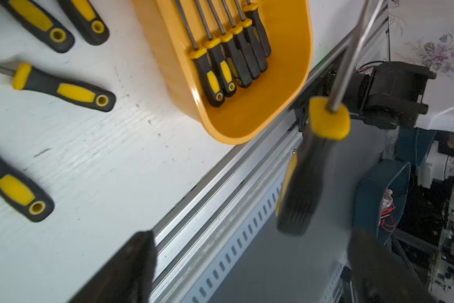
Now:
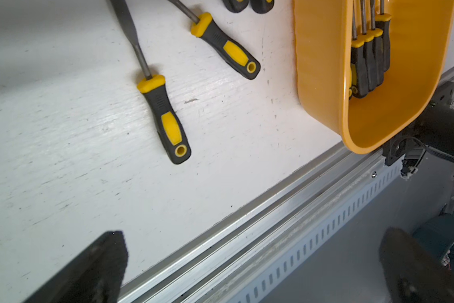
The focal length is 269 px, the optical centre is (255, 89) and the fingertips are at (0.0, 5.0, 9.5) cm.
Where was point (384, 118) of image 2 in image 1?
[268, 102]
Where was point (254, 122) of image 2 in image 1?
[135, 148]
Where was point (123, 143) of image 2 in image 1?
out of view
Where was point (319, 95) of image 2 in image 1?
[186, 105]
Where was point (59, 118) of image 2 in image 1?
out of view
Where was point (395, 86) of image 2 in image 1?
[279, 68]
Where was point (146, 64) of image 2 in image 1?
out of view
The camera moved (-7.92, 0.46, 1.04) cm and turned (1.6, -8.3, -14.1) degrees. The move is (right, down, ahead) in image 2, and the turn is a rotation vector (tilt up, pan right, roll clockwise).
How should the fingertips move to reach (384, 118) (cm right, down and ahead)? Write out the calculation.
Same point in image 1: (268, 102)
Lens distortion: small
Without the rotation = (268, 102) rotated by (-1.6, 8.3, 14.1) degrees = (303, 117)
Disparity in x = 303 - 384 = -81 px
Pixels from centre = 303 - 255 = 48 px
Depth = (focal length × move right - pixels from centre × move ahead) / disparity = (269 × (-7.92) - 48 × 1.04) / (-81) = (-2130.48 - 49.92) / (-81) = -2180.4 / (-81) = 26.9 cm
Right of the camera ≈ 12.9 cm
Down from the camera ≈ 2.7 cm
From the fingertips = (right, down, depth) - fingertips = (12.9, 2.7, 26.9) - (0.0, 5.0, 9.5) = (12.9, -2.3, 17.4) cm
Between the fingers? no
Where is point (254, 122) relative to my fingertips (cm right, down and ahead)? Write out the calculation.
Same point in image 1: (135, 148)
Lens distortion: small
Without the rotation = (135, 148) rotated by (-1.6, 8.3, 14.1) degrees = (168, 127)
Disparity in x = 168 - 254 = -86 px
Pixels from centre = 168 - 255 = -87 px
Depth = (focal length × move right - pixels from centre × move ahead) / disparity = (269 × (-7.92) - (-87) × 1.04) / (-86) = (-2130.48 - (-90.48)) / (-86) = -2040 / (-86) = 23.7 cm
Right of the camera ≈ 0.0 cm
Down from the camera ≈ 2.7 cm
From the fingertips = (right, down, depth) - fingertips = (0.0, 2.7, 23.7) - (0.0, 5.0, 9.5) = (0.0, -2.3, 14.2) cm
Between the fingers? no
